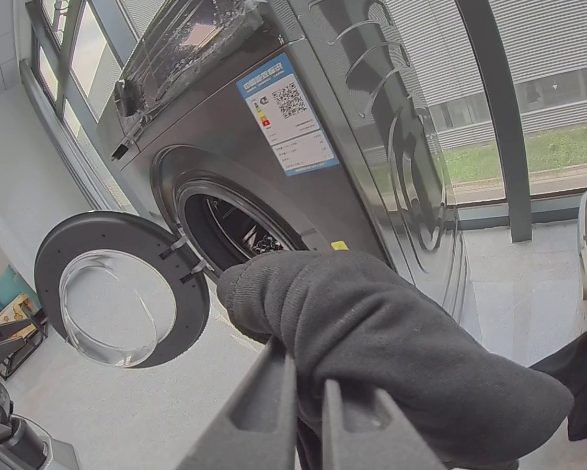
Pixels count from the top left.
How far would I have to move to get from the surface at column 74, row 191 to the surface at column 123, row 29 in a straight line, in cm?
around 288.3 cm
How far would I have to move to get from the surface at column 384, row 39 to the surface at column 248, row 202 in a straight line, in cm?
around 32.8 cm
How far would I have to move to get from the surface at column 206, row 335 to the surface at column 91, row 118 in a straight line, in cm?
around 246.7 cm
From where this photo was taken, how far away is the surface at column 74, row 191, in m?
around 3.066 m
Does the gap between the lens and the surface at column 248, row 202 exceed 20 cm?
yes
